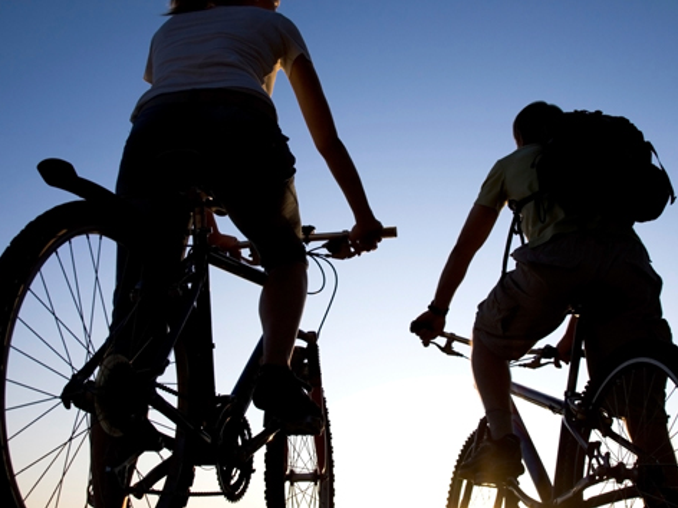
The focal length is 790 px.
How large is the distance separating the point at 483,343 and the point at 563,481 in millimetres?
671

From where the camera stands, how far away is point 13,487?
1885 millimetres

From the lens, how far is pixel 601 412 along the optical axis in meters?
3.15

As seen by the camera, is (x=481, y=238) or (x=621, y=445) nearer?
(x=621, y=445)

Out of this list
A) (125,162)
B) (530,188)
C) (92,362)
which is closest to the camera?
(92,362)

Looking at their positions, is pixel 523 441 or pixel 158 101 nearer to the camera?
pixel 158 101

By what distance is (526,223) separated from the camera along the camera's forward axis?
3510 millimetres

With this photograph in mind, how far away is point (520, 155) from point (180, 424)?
198 cm

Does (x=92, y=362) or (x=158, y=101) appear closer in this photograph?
(x=92, y=362)

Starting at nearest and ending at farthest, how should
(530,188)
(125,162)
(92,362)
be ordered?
(92,362) < (125,162) < (530,188)

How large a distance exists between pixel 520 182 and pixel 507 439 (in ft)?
3.75

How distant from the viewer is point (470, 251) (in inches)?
151

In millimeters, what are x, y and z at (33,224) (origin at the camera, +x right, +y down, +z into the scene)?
(-830, -81, 2137)

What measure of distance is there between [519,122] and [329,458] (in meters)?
2.07

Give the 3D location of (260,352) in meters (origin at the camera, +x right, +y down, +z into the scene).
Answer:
(-0.33, 0.41, 3.29)

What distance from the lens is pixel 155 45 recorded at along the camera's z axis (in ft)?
10.1

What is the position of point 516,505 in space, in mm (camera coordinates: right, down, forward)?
(904, 1286, 4045)

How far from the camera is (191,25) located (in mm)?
3038

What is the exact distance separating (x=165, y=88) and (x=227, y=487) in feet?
4.81

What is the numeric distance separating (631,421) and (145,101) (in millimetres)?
2139

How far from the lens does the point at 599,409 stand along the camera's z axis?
124 inches

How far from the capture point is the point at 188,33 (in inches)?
118

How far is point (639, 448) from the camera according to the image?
2.86m
